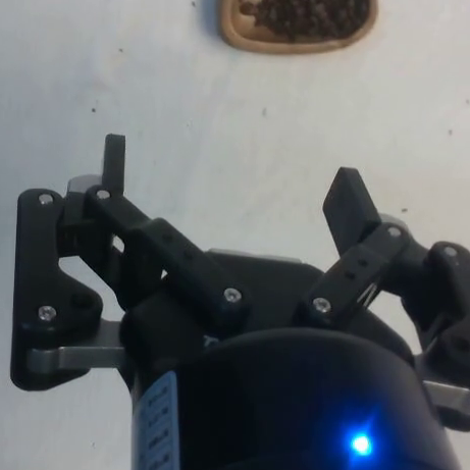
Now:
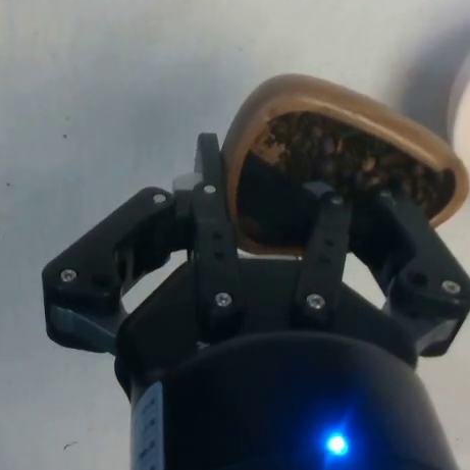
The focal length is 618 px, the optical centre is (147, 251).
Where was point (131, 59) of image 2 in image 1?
out of view
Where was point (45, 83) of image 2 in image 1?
out of view
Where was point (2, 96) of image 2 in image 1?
out of view
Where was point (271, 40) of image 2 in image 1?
out of view
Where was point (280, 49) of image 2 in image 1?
out of view
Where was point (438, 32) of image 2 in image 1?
out of view
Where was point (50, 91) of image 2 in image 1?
out of view
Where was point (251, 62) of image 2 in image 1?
out of view
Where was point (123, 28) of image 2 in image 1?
out of view
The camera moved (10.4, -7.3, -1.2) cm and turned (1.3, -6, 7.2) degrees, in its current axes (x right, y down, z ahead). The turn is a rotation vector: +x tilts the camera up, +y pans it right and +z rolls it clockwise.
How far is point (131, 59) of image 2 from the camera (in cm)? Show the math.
Match in image 1: out of view, so can't triangulate
Depth ≈ 36.8 cm
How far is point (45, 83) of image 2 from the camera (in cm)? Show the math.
Match in image 1: out of view, so can't triangulate
Depth ≈ 37.8 cm
